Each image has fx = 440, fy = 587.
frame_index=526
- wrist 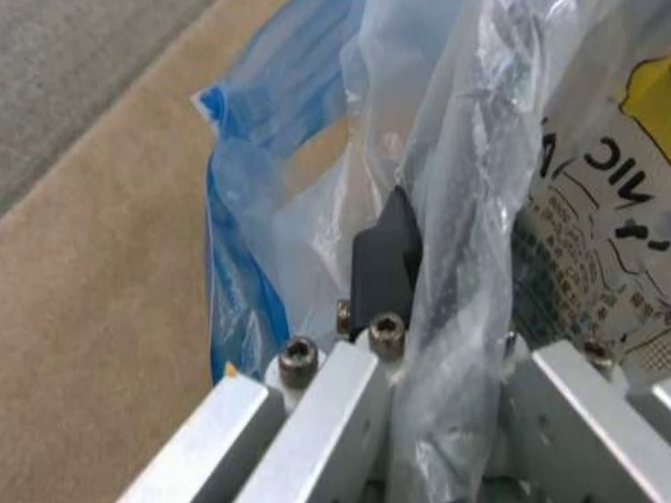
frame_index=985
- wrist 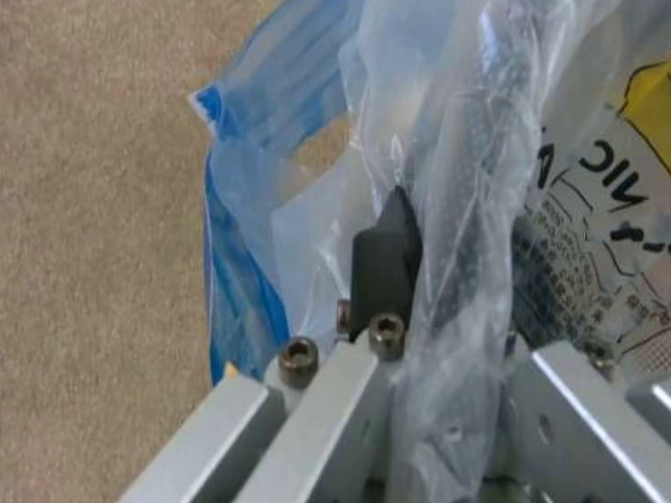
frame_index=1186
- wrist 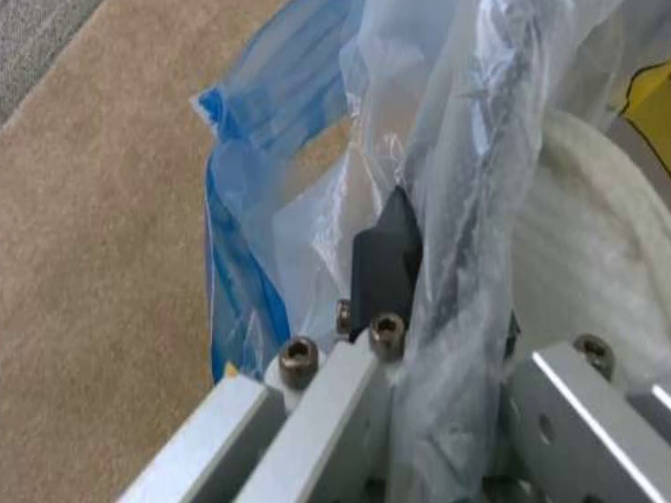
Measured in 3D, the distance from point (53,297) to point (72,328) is three centimetres.
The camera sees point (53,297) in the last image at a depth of forty-six centimetres.
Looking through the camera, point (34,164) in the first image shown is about fifty-six centimetres away.
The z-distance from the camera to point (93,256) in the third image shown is forty-eight centimetres.
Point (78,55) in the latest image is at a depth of fifty-five centimetres.
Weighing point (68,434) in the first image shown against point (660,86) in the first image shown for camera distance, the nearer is point (660,86) in the first image shown.
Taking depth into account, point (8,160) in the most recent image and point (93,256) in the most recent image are thirteen centimetres apart.
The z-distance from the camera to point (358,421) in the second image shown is eight centimetres.
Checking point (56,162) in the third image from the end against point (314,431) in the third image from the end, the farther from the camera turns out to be point (56,162) in the third image from the end.
